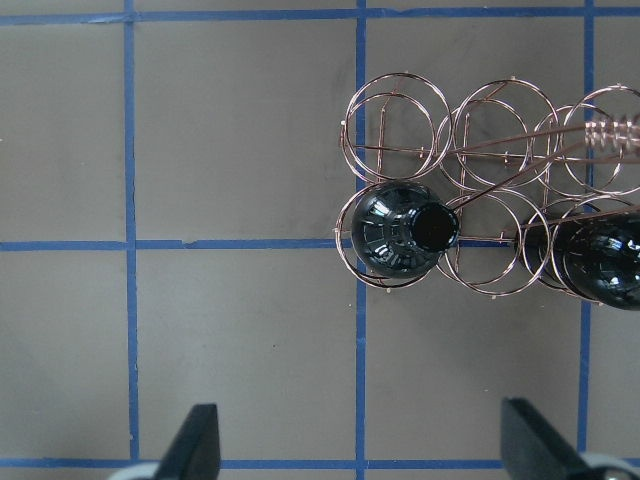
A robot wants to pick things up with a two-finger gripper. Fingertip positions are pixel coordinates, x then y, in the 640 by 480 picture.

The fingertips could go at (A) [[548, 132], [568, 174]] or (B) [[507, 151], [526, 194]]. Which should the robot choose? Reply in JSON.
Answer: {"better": "B", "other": "slips"}

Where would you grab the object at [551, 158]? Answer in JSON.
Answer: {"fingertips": [[503, 164], [513, 189]]}

